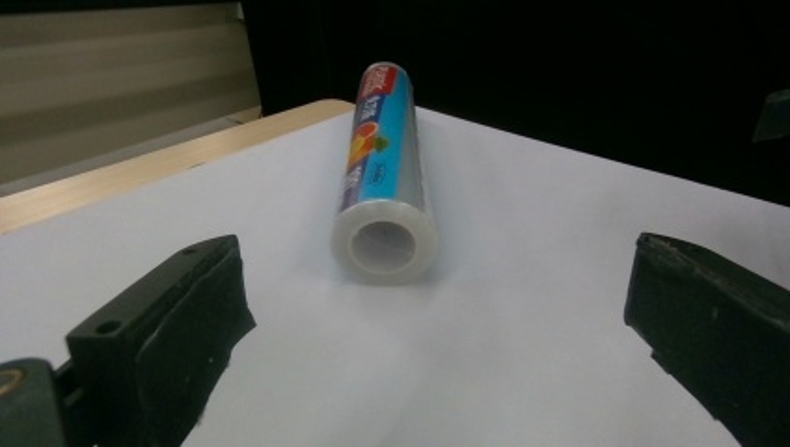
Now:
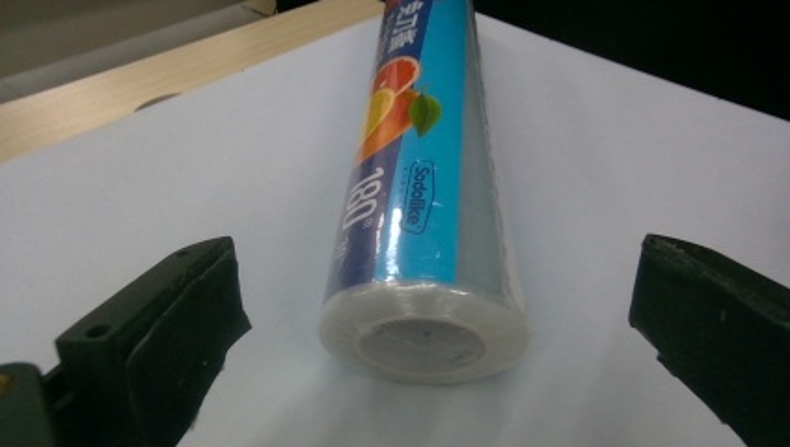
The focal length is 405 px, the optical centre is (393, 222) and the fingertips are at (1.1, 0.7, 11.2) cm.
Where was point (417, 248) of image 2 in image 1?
[377, 189]
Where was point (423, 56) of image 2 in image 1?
[380, 120]
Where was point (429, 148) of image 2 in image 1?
[383, 156]
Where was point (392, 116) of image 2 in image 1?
[363, 147]
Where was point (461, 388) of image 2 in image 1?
[410, 287]
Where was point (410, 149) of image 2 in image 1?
[373, 158]
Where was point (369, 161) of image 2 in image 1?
[353, 166]
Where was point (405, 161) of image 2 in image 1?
[371, 162]
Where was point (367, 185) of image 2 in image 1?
[352, 174]
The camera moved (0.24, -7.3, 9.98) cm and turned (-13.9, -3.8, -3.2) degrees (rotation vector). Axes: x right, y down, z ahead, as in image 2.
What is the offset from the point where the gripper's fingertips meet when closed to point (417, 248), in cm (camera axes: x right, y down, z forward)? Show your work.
Same point in image 1: (377, 189)
Lens distortion: small
Corrected for the turn = (377, 189) rotated by (13.9, 3.8, 3.2) degrees = (409, 86)
Shift in y = 86 - 248 = -162 px
Pixels from centre = 86 - 222 = -136 px
Depth = (focal length * move down - pixels from centre * move ahead) / shift = (405 * (-7.3) - (-136) * 9.98) / (-162) = (-2956.5 - (-1357.28)) / (-162) = -1599.22 / (-162) = 9.9 cm
Right of the camera = (x - centre x) * depth / focal length = (417 - 393) * 9.9 / 405 = 0.6 cm
Down from the camera = (y - centre y) * depth / focal length = (248 - 222) * 9.9 / 405 = 0.6 cm
Offset = (right, down, depth) - fingertips = (0.6, 0.6, 9.9) - (1.1, 0.7, 11.2) = (-0.5, -0.1, -1.3) cm
Between the fingers? yes
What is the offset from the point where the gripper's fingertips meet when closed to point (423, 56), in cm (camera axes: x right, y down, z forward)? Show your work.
Same point in image 1: (380, 120)
Lens distortion: small
Corrected for the turn = (380, 120) rotated by (13.9, 3.8, 3.2) degrees = (416, 6)
Shift in y = 6 - 56 = -50 px
Pixels from centre = 6 - 222 = -216 px
Depth = (focal length * move down - pixels from centre * move ahead) / shift = (405 * (-7.3) - (-216) * 9.98) / (-50) = (-2956.5 - (-2155.68)) / (-50) = -800.82 / (-50) = 16.0 cm
Right of the camera = (x - centre x) * depth / focal length = (423 - 393) * 16.0 / 405 = 1.2 cm
Down from the camera = (y - centre y) * depth / focal length = (56 - 222) * 16.0 / 405 = -6.6 cm
Offset = (right, down, depth) - fingertips = (1.2, -6.6, 16.0) - (1.1, 0.7, 11.2) = (0.1, -7.3, 4.8) cm
Between the fingers? no
